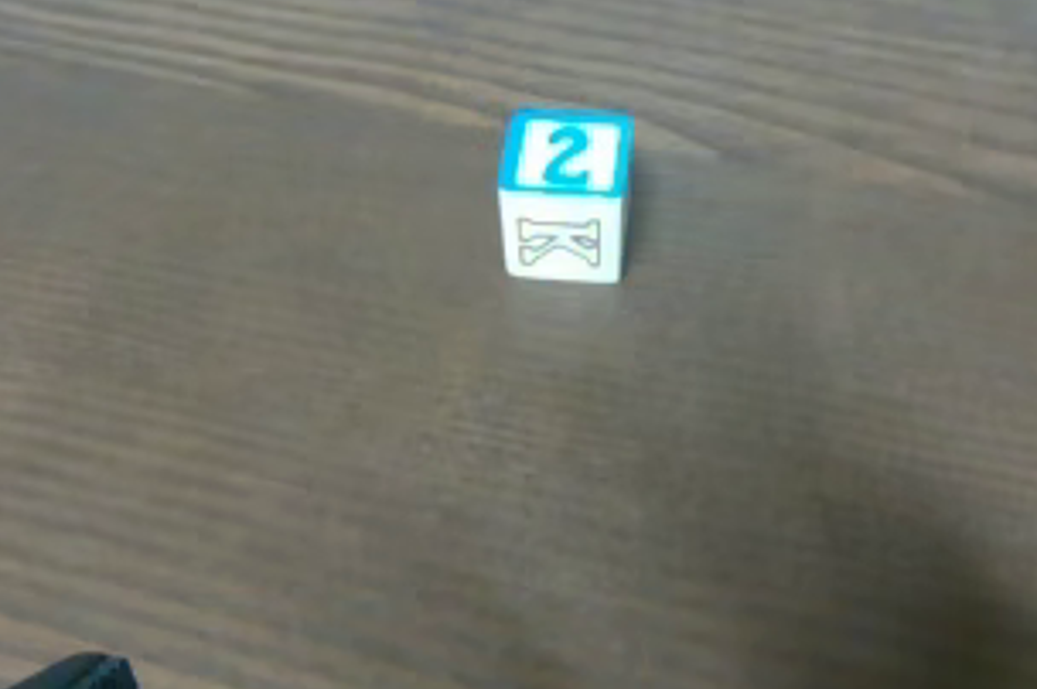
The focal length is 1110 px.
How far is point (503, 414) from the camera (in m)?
0.254
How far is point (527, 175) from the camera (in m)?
0.257
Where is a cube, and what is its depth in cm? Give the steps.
Pixel: (571, 144)
Edge pixels: (557, 276), (570, 110)
Size in the image = sqrt((570 - 557)^2 + (276 - 110)^2) = 167 px
Actual size: about 4.1 cm
Depth = focal length * actual size / size in the image = 1110 * 4.1 / 167 = 27.3 cm
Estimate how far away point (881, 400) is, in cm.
25.9
